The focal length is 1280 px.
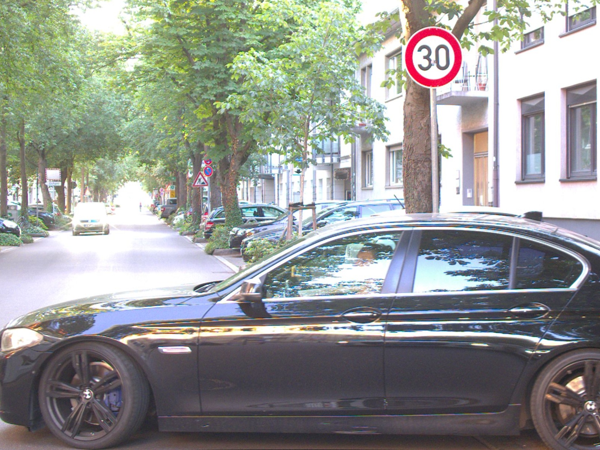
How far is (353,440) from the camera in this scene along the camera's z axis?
25.3ft

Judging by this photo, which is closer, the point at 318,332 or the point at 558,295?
the point at 318,332

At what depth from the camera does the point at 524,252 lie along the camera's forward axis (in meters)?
7.72

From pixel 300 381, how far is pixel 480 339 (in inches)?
42.9

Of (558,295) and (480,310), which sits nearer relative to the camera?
(480,310)

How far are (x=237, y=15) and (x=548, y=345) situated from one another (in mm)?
28794

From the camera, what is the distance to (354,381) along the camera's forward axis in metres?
7.56

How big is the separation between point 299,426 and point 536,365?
56.2 inches

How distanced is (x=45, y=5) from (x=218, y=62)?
511cm

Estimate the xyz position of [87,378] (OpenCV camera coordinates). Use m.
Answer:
(-1.31, 0.94, 7.90)

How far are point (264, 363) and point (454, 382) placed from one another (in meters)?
1.11

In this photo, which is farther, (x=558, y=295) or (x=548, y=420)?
(x=558, y=295)

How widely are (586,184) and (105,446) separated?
19.7 m

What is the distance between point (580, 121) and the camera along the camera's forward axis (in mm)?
26769

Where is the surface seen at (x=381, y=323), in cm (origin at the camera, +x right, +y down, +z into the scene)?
(48, 57, 751)

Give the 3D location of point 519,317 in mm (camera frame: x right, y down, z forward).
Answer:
(1264, 529, 7426)

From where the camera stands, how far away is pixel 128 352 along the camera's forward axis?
25.2ft

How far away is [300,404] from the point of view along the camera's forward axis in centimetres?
760

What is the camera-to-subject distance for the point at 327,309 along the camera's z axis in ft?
24.8

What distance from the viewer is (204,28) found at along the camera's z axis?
3808 centimetres

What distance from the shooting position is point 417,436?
7565mm
